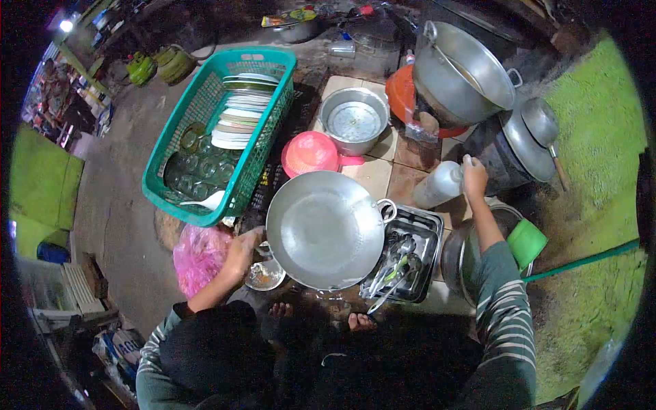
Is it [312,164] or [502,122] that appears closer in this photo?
[502,122]

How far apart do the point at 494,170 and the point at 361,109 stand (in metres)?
0.528

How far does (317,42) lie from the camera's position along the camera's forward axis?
0.877 m

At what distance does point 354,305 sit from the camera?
68.3 cm

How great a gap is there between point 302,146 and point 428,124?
0.390 m

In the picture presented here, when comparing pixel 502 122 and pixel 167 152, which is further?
pixel 167 152

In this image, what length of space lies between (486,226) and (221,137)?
0.735 m

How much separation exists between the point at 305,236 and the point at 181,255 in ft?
1.605

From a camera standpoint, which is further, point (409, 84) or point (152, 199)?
point (409, 84)

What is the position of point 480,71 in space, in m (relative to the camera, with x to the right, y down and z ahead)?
(0.464, -0.403, 0.442)

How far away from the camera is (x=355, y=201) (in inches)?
21.68

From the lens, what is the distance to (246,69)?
675mm

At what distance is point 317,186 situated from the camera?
54.5 cm

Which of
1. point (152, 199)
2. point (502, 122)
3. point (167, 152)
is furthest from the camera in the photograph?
point (167, 152)

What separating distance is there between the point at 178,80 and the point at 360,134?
3.888ft

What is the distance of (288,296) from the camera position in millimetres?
668

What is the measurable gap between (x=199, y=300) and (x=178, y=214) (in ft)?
0.963

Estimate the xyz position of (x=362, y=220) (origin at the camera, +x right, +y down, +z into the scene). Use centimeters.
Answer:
(7.6, 5.2, 54.3)

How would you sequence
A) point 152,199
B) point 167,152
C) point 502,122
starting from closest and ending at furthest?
1. point 502,122
2. point 152,199
3. point 167,152

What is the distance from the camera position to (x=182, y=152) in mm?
592

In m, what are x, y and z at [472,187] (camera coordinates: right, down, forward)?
(0.313, -0.029, 0.397)

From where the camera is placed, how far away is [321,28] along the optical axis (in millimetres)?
879

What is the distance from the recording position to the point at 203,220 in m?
0.464
